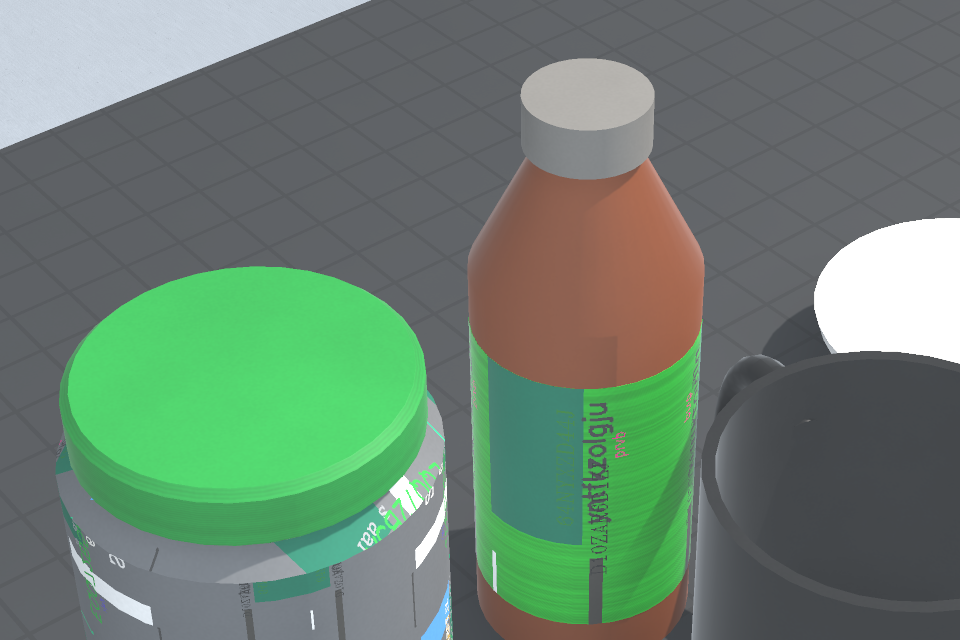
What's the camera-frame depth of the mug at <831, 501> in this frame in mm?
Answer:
534 millimeters
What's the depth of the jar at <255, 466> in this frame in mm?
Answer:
422 millimeters
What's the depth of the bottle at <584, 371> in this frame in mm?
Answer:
512 millimeters
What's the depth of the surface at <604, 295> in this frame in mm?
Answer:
504 millimeters
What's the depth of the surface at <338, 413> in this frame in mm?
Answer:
434 millimeters
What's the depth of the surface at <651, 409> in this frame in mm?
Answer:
524 millimeters
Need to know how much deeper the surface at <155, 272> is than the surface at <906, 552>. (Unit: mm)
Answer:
167 millimeters
